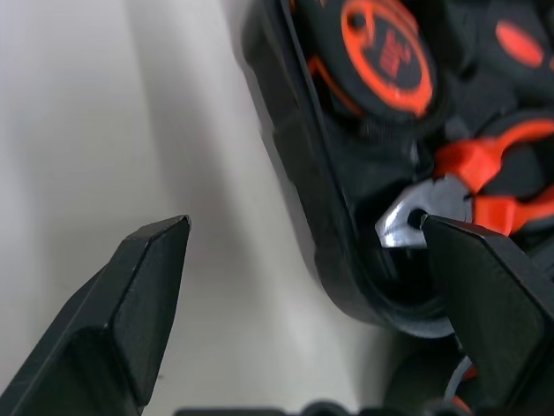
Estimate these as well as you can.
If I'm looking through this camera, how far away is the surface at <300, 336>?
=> Estimated at 12.0 cm.
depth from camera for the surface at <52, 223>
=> Maybe 9.7 cm.
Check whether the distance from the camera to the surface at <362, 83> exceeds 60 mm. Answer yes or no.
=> Yes
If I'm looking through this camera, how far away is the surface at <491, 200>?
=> The depth is 13.0 cm.
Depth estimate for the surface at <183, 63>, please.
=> I'd estimate 12.6 cm.
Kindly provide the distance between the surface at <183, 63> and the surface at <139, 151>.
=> ~3.8 cm
